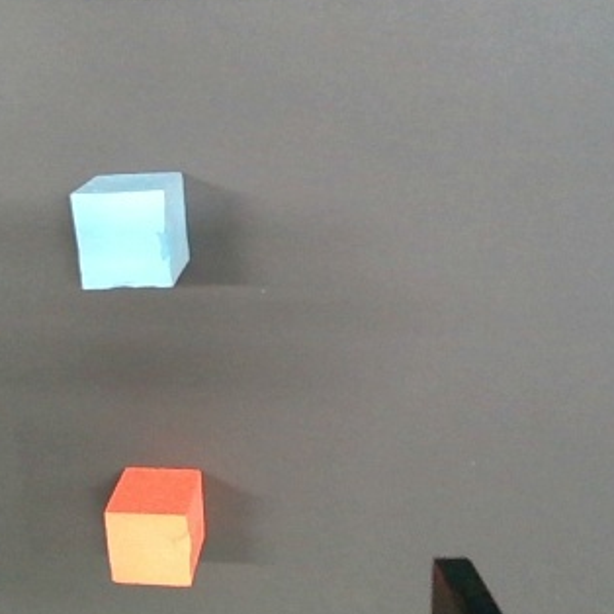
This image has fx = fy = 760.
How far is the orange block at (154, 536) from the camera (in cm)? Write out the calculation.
Actual span ≈ 8.4 cm
Edge pixels: (154, 468), (154, 583)
Span in the image = 583 − 468 = 115 px
Depth = focal length × actual span ÷ span in the image = 760 × 8.4 ÷ 115 = 55.5 cm
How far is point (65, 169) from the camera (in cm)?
51.0
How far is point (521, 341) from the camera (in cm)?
51.6
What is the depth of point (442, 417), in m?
0.543
